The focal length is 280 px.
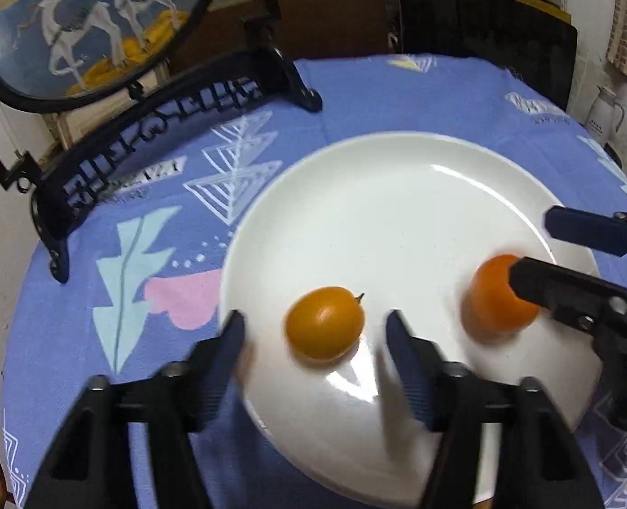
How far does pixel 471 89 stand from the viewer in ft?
1.02

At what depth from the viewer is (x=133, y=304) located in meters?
0.19

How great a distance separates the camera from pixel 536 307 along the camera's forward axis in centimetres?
10.8

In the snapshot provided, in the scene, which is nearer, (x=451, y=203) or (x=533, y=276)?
(x=533, y=276)

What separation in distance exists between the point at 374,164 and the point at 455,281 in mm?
110

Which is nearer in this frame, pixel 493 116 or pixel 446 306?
pixel 446 306

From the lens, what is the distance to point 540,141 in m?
0.23

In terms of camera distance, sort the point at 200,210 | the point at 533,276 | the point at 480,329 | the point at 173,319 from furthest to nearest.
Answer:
the point at 200,210 → the point at 173,319 → the point at 480,329 → the point at 533,276

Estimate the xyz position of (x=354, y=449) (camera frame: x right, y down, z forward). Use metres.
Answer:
(0.020, 0.097, 0.111)

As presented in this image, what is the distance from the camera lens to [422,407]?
0.07 metres

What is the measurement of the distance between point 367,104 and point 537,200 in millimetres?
236

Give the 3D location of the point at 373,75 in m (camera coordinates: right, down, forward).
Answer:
(0.095, -0.283, 0.363)

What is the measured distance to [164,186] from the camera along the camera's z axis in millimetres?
269

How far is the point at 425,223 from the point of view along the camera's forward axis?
0.620 ft

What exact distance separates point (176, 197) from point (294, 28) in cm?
87.8

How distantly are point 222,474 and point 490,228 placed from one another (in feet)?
0.81

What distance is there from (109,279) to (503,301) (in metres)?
0.30

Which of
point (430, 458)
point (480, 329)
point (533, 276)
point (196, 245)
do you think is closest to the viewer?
point (533, 276)

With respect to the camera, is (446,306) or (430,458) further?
(446,306)

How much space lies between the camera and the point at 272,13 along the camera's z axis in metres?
0.24

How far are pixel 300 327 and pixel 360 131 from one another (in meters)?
0.23

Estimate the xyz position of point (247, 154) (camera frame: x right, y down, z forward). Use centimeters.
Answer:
(-7.1, -10.7, 27.7)

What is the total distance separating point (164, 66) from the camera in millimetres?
724
